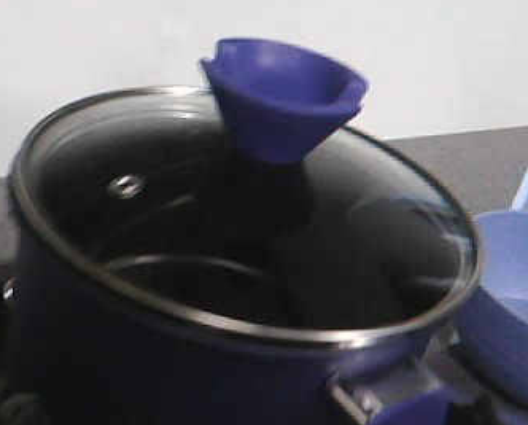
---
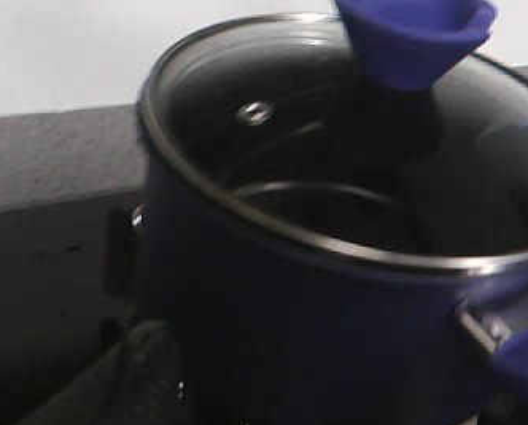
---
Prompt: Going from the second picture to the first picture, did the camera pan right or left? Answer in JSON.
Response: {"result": "right"}

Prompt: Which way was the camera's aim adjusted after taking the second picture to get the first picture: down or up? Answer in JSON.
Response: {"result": "up"}

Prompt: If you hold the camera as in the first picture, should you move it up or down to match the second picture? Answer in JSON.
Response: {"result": "down"}

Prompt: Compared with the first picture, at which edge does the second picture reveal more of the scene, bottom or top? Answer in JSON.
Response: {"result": "bottom"}

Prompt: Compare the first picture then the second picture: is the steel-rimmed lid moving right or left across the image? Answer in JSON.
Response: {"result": "right"}

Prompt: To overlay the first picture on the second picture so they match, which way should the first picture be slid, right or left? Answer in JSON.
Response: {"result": "right"}

